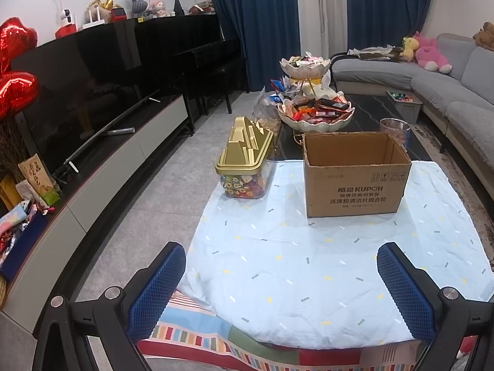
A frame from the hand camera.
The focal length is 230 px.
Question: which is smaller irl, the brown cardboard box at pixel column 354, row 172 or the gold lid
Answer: The gold lid.

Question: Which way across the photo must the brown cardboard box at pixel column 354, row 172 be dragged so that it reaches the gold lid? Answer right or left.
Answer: Left.

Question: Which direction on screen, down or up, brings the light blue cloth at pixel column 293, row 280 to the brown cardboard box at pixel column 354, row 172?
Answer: Up.

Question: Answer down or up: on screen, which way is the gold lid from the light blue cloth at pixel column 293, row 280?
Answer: Up.

